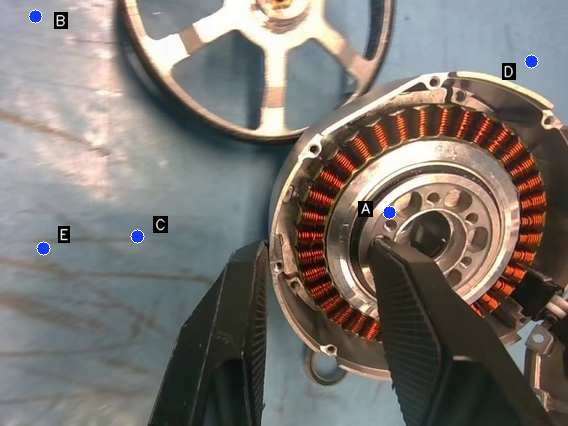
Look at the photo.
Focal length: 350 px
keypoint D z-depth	8 inches
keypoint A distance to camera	4 inches
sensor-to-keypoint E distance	4 inches
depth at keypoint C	4 inches
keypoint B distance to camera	4 inches
